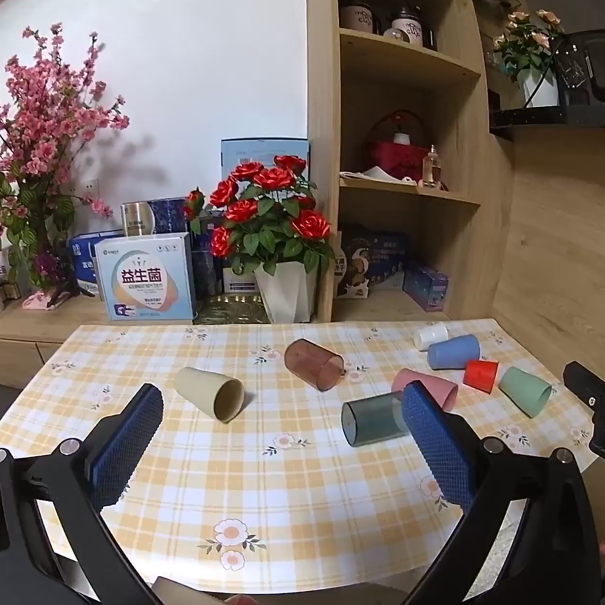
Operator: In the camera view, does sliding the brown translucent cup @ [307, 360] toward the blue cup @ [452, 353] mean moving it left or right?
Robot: right
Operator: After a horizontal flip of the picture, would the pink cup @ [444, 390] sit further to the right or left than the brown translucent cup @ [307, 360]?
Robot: left
